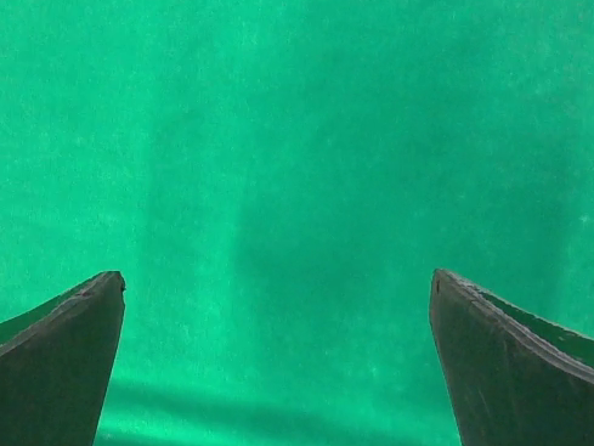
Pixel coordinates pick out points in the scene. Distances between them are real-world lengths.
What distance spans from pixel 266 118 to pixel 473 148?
2.86 inches

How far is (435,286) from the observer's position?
0.148 meters

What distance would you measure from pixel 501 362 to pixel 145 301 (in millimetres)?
141

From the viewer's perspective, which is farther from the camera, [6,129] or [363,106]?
[6,129]

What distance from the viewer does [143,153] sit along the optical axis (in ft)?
0.667

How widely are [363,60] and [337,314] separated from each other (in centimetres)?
9.0

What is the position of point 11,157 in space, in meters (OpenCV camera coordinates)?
(-0.121, -0.028, 0.217)

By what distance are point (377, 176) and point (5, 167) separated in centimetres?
15.6

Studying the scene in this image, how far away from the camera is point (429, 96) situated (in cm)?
17.9

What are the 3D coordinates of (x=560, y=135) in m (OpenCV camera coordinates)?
(0.084, -0.028, 0.170)

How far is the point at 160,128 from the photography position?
201mm

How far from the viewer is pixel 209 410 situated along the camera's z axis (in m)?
0.199

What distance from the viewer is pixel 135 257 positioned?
204 millimetres

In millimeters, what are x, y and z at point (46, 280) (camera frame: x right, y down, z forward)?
(-104, 24, 214)

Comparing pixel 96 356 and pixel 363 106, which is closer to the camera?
pixel 96 356

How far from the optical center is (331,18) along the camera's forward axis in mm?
186

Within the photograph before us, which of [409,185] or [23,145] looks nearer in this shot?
[409,185]

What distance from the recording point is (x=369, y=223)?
184mm

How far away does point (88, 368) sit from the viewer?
0.119m

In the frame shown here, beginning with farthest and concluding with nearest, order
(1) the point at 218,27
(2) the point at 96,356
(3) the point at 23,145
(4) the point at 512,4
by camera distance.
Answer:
(3) the point at 23,145 > (1) the point at 218,27 > (4) the point at 512,4 > (2) the point at 96,356

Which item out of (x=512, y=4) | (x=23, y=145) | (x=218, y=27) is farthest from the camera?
(x=23, y=145)

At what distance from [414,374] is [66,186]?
0.504 ft

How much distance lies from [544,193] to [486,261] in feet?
0.093
